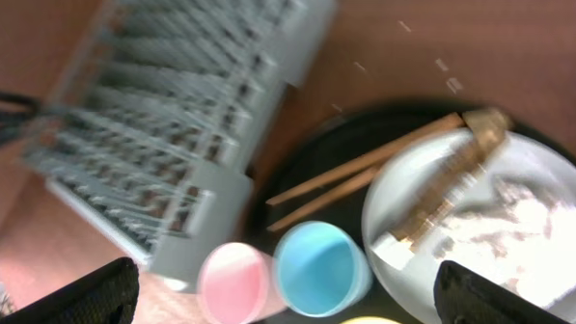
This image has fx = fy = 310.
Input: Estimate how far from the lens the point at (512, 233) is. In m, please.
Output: 0.277
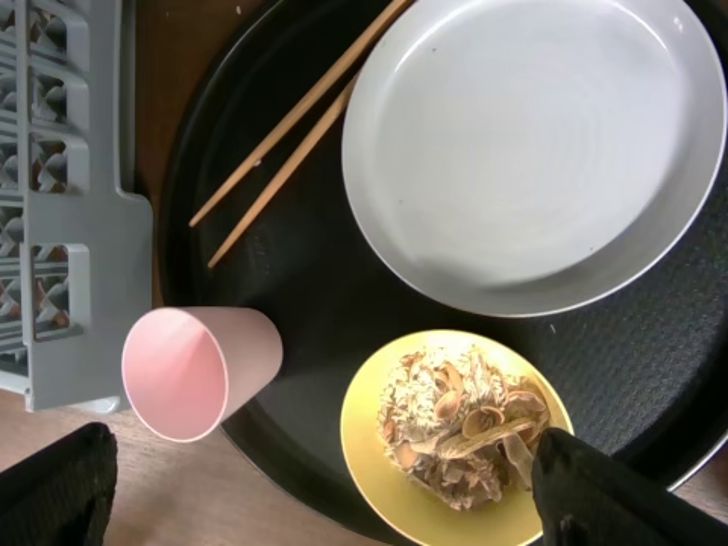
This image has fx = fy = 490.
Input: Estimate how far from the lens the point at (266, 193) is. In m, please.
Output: 0.336
